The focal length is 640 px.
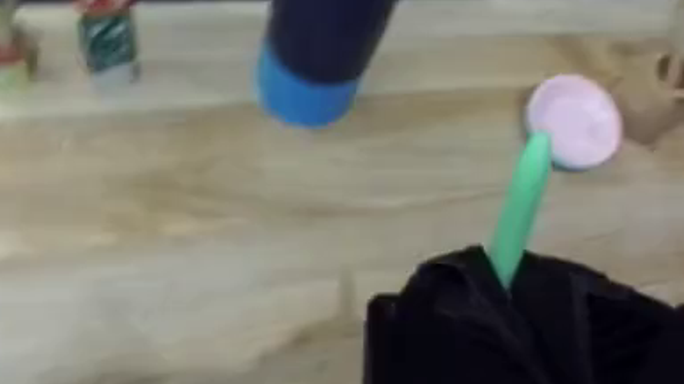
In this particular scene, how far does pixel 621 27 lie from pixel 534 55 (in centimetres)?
10.2

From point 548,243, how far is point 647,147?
140 millimetres

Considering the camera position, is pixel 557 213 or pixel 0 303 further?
pixel 557 213

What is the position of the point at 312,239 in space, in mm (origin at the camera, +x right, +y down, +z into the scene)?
(-20, 33, 446)

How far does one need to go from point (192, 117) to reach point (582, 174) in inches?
12.11

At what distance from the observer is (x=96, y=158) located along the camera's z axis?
432 millimetres

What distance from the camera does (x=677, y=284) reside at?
0.500 metres

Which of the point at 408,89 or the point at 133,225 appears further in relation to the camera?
the point at 408,89

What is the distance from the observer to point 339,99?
454mm

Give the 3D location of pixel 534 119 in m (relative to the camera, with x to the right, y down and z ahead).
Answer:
(0.152, -0.057, 0.512)

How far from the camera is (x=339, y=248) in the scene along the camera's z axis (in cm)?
44.8

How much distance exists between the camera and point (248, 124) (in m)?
0.467

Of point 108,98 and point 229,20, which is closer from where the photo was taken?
point 108,98

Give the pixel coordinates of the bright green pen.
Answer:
[520,200]

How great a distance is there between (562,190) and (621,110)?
0.090 metres

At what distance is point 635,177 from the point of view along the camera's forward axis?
531 millimetres

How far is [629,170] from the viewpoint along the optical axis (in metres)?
0.531

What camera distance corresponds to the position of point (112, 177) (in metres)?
0.430
